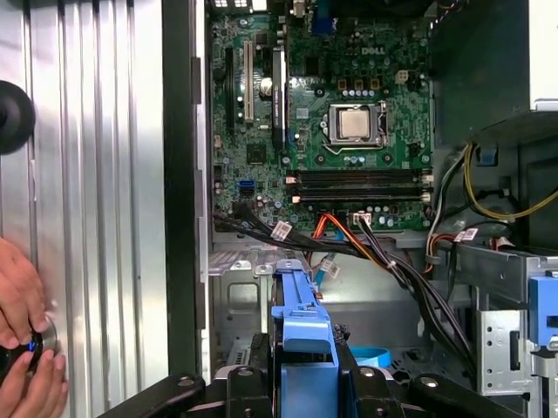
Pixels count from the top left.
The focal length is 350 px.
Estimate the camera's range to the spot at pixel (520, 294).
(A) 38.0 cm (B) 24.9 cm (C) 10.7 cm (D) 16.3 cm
B
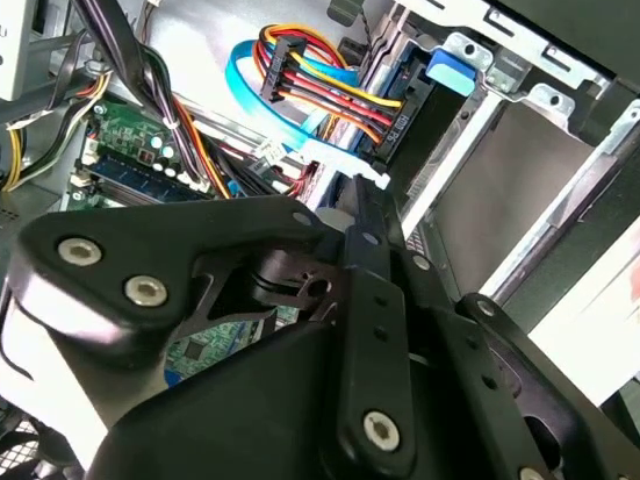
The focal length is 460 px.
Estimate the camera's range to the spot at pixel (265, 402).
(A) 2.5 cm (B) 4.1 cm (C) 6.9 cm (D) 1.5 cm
C
